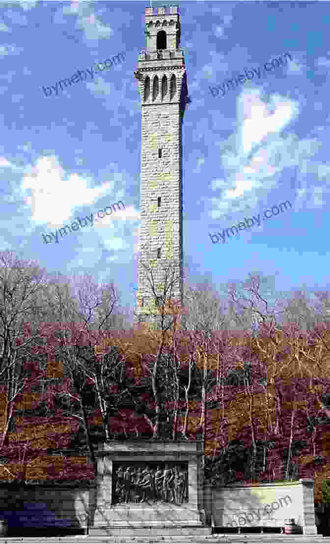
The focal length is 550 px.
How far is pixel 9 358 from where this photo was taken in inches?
1072

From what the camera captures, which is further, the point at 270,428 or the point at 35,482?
the point at 270,428

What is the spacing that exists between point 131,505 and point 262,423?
14.6 meters

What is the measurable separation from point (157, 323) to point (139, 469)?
1968 centimetres

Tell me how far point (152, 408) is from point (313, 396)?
9.30 m

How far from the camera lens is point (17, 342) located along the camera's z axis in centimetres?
3366

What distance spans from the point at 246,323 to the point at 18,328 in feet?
44.5

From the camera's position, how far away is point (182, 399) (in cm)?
3344

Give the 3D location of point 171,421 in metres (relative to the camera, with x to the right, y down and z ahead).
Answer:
(0.33, 8.08, 29.62)

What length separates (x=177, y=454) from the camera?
17656 millimetres

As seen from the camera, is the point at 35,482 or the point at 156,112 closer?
the point at 35,482

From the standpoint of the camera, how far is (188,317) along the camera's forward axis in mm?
32375

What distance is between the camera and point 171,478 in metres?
17.5

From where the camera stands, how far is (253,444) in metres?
27.5

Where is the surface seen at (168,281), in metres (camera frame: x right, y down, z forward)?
(0.26, 0.70, 38.91)

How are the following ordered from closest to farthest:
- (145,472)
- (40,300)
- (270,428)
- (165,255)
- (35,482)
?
(145,472)
(35,482)
(270,428)
(40,300)
(165,255)

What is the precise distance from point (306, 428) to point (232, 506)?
1243 centimetres

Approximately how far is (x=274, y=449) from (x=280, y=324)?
8.83m

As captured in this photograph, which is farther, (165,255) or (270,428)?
(165,255)

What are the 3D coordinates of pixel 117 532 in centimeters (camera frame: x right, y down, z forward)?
(-143, 784, 1650)

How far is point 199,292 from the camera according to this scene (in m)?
33.6

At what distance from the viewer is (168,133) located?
1871 inches

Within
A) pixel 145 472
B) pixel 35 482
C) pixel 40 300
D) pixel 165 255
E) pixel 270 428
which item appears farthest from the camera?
pixel 165 255
